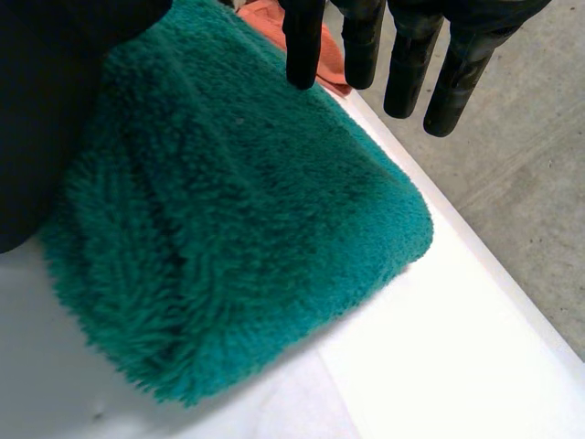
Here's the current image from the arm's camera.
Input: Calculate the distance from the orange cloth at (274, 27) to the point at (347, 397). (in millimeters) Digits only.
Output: 402
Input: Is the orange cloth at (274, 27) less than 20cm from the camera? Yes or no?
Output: No.
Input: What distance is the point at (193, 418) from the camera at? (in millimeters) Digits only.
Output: 85
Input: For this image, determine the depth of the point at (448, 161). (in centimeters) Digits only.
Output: 64.1
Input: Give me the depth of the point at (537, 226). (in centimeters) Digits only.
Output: 54.5
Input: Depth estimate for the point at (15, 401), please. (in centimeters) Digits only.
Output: 6.6
